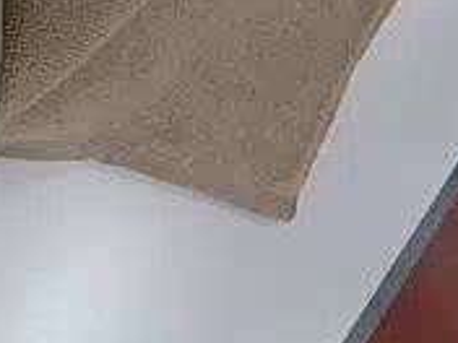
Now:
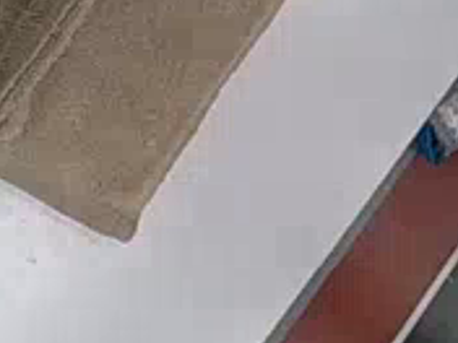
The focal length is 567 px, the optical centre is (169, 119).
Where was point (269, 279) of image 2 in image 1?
out of view
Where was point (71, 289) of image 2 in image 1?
out of view
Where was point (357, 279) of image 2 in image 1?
[416, 315]
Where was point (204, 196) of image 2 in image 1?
out of view
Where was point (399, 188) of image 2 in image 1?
[453, 218]
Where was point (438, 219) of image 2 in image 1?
out of view
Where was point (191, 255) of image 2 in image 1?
out of view
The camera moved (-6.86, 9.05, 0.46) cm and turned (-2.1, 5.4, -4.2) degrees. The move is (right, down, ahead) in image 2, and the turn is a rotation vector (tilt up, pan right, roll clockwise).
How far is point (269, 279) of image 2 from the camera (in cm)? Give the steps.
Same point in image 1: out of view, so can't triangulate
Estimated depth ≈ 46.4 cm
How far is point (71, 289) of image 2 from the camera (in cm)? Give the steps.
Same point in image 1: out of view, so can't triangulate
Estimated depth ≈ 34.7 cm
